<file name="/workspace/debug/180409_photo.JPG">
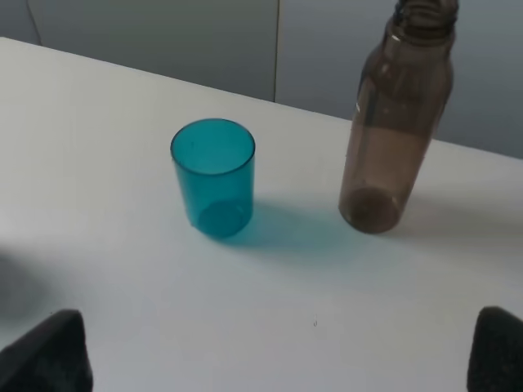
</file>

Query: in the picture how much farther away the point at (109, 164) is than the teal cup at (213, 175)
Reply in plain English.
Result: Approximately 12.7 cm.
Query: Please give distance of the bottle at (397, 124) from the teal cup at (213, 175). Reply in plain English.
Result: roughly 14.4 cm
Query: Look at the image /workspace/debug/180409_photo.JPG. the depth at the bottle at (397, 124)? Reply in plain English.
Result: Looks like 35.7 cm.
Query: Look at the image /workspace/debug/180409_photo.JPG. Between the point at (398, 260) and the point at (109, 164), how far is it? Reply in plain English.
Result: It comes to 30.5 cm.
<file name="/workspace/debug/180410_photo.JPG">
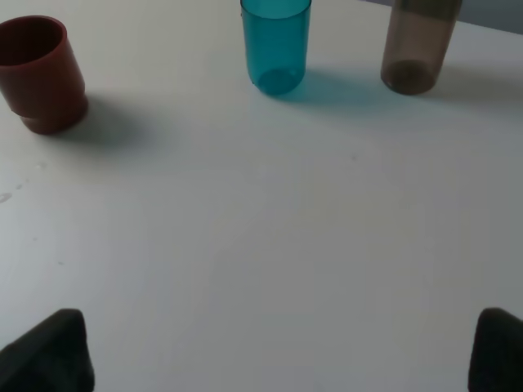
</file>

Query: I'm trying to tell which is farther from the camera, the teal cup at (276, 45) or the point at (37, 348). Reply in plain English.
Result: Farther: the teal cup at (276, 45)
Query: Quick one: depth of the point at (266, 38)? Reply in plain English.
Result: Somewhere near 39.5 cm.
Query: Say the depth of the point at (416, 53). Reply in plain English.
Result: That's 40.7 cm.
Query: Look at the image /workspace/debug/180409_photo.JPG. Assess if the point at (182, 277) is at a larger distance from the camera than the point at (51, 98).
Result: No
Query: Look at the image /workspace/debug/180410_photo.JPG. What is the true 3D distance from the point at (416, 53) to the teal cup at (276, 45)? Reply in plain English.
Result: roughly 11.4 cm
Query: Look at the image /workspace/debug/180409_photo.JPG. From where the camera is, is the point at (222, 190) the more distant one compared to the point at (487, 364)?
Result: Yes
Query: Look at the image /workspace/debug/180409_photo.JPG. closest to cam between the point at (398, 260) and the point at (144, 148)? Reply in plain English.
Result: Going with the point at (398, 260).
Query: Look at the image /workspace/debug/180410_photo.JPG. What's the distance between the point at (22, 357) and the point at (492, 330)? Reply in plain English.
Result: I get 9.9 cm.
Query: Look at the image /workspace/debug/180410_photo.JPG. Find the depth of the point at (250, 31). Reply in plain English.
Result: Close to 39.6 cm.
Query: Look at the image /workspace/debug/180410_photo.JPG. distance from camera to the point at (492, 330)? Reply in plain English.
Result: Looks like 11.3 cm.
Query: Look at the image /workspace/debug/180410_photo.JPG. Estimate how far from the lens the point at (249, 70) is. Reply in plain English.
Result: Roughly 43.7 cm.
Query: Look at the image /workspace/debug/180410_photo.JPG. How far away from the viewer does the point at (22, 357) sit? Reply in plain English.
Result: 9.6 cm.
